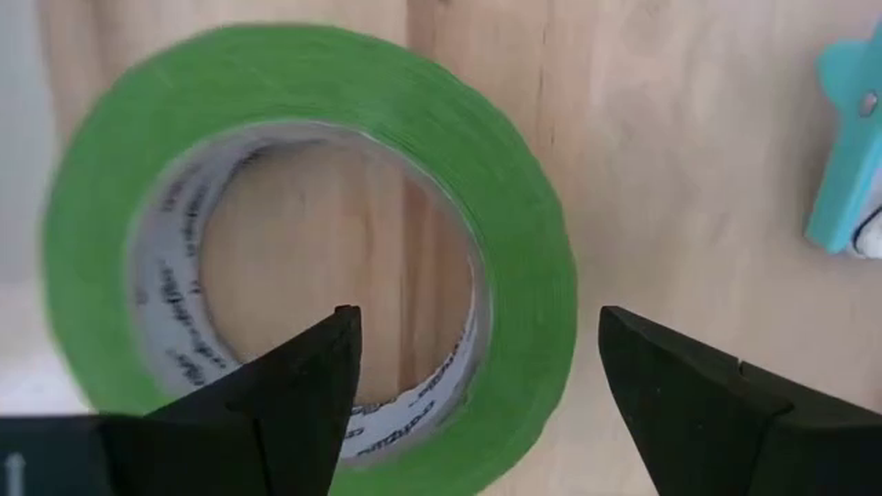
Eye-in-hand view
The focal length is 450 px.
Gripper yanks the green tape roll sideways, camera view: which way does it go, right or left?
right

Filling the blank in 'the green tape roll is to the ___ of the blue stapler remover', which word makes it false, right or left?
right

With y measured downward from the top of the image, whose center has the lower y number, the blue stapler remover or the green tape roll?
the green tape roll

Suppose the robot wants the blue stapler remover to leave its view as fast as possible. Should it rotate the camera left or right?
left

